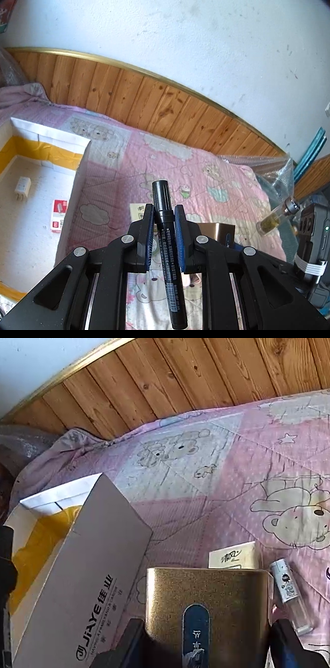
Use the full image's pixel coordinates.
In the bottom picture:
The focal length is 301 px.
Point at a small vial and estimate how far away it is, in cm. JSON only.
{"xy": [290, 595], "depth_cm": 27.2}
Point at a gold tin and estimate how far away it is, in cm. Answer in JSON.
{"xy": [206, 632], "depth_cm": 10.0}
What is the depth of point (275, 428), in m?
0.45
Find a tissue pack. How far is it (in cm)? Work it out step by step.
Location: (236, 556)
Endpoints: (208, 554), (261, 555)
Size in the image = √((261 − 208)² + (555 − 554)²) = 53 px
True size ≈ 5.8 cm
Distance = focal length × true size / size in the image = 301 × 5.8 / 53 = 32.9 cm
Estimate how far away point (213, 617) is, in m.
0.10
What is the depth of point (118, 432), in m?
0.70
